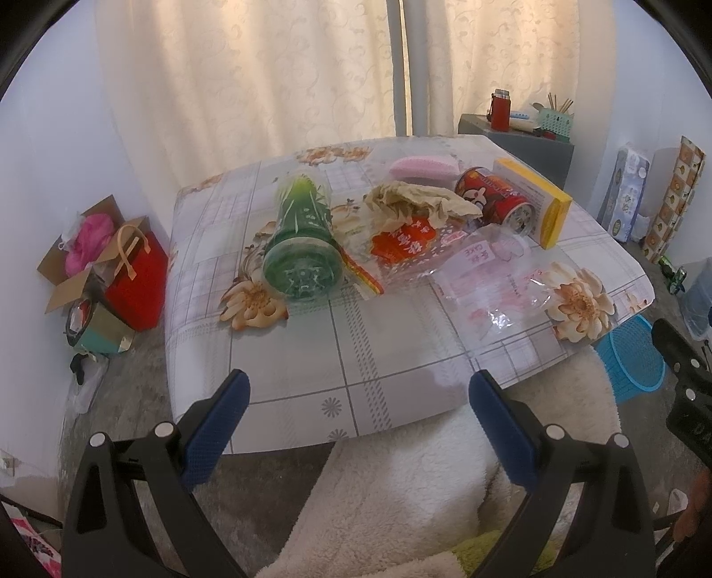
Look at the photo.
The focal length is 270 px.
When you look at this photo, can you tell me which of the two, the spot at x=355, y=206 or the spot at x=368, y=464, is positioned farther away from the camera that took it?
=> the spot at x=355, y=206
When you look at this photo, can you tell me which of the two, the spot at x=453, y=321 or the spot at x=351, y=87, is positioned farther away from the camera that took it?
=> the spot at x=351, y=87
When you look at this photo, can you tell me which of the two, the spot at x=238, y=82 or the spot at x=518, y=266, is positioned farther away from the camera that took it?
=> the spot at x=238, y=82
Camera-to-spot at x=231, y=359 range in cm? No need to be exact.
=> about 22 cm
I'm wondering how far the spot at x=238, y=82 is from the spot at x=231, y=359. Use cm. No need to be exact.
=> about 108 cm
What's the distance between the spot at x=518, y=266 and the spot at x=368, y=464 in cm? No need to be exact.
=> about 19 cm
